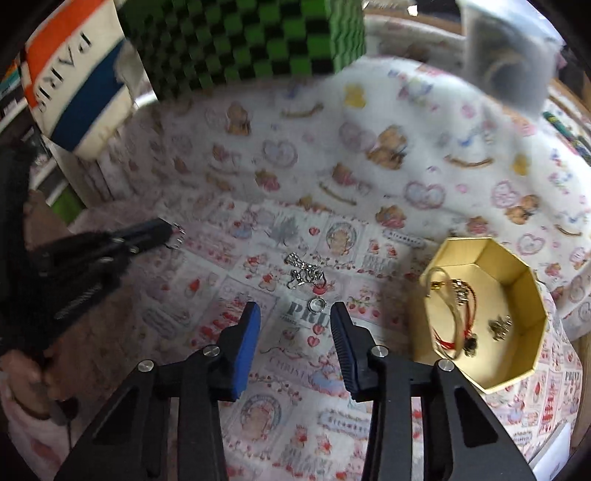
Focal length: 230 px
measured depth of the point at (x=175, y=245): 22.2 cm.
the point at (x=386, y=362) distance from lens: 7.0 cm.
the point at (x=265, y=366) vs the point at (x=403, y=228) nearer: The point at (x=265, y=366).
distant one of the point at (x=132, y=194), the point at (x=153, y=317): The point at (x=132, y=194).
depth to the point at (x=376, y=323): 15.6 cm.
